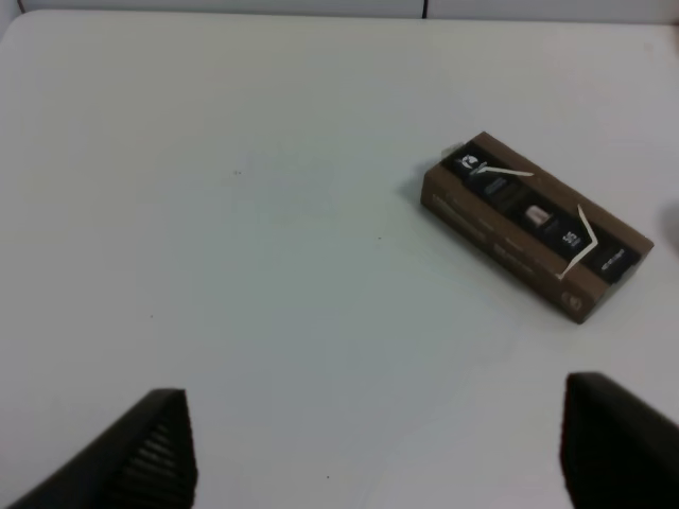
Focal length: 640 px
Compared to 4cm, is the brown-and-black carton wider?
A) Yes B) No

A

Guess how far the brown-and-black carton is from the lens.
A) 4.5cm B) 20.8cm C) 9.7cm D) 44.8cm

D

how long is the brown-and-black carton
A) 15.1cm B) 8.0cm C) 4.2cm

A

